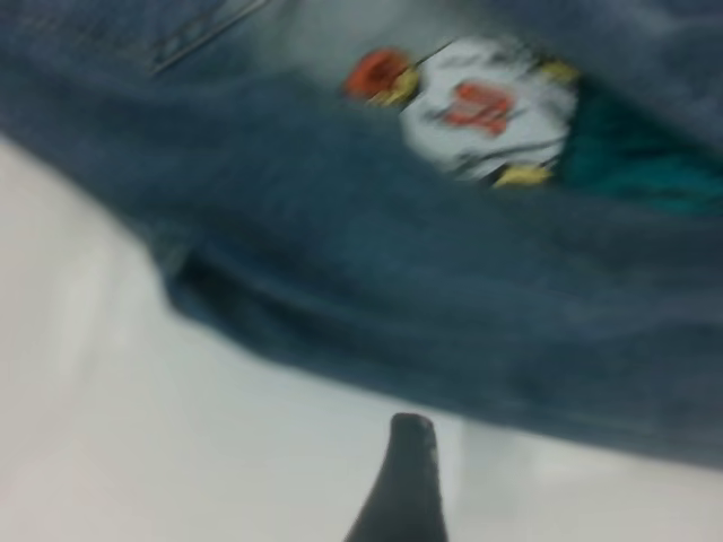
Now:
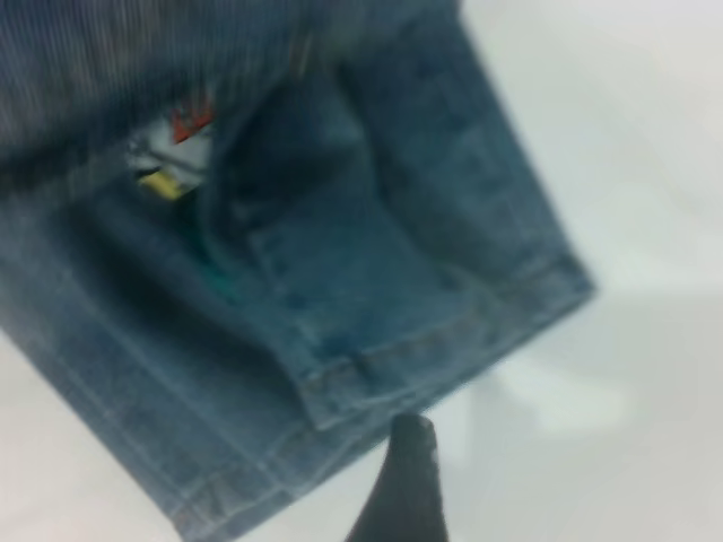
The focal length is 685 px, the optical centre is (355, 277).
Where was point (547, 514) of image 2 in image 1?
out of view
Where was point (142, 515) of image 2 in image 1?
out of view
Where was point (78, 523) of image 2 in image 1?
out of view
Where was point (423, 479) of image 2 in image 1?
on the gripper
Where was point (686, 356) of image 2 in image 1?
out of view
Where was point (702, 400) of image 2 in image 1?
out of view
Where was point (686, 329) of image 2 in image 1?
out of view
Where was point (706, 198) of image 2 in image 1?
out of view
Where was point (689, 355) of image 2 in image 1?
out of view
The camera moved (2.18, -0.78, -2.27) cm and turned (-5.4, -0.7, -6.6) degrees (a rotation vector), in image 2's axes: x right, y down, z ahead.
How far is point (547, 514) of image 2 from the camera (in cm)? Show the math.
Match in image 1: out of view, so can't triangulate
Depth by eye: about 26.6 cm
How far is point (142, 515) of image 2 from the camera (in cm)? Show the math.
Match in image 1: out of view, so can't triangulate
Depth by eye: about 29.0 cm
